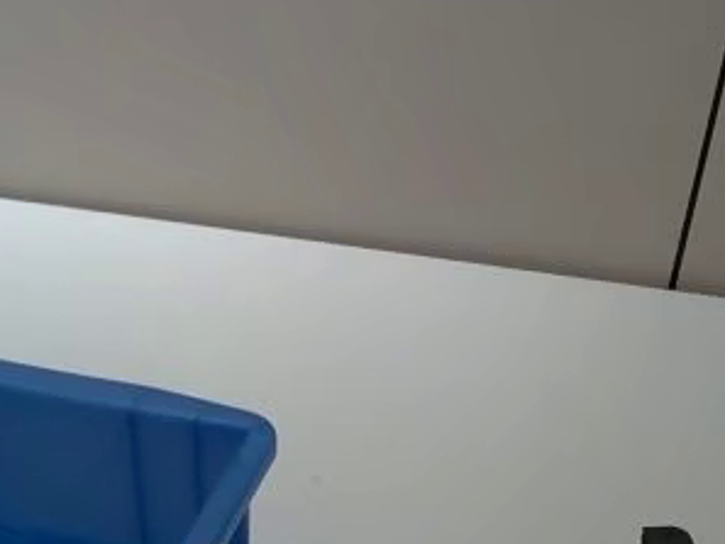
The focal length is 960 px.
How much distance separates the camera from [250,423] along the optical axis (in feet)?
1.08

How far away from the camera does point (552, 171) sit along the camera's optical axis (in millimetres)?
568

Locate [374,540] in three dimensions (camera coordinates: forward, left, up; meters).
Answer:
(0.385, -0.005, -0.109)

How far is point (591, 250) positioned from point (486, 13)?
157 mm

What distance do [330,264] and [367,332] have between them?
0.246ft

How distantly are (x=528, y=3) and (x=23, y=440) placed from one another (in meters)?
0.34

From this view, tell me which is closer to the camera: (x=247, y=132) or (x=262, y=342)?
(x=262, y=342)

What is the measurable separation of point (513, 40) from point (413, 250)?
0.14 m

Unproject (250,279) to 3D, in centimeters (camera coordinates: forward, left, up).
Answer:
(56.0, 6.4, -0.5)

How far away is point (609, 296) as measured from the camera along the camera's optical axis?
0.56m

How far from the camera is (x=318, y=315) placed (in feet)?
1.74

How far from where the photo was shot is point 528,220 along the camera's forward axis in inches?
23.03

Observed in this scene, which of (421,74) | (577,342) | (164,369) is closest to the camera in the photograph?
(164,369)

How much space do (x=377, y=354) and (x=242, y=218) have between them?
166 mm

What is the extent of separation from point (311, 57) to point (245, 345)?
176 mm

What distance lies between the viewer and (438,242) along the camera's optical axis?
60.3cm

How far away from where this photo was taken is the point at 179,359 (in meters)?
0.49

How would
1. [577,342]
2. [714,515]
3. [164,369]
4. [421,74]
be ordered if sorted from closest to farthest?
[714,515] < [164,369] < [577,342] < [421,74]

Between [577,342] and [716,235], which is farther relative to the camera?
[716,235]

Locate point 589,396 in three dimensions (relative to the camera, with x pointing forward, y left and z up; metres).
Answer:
(0.477, -0.115, -0.063)

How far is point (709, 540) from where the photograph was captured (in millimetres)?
392

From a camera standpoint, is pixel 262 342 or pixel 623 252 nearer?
pixel 262 342

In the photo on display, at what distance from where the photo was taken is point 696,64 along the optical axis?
522 millimetres
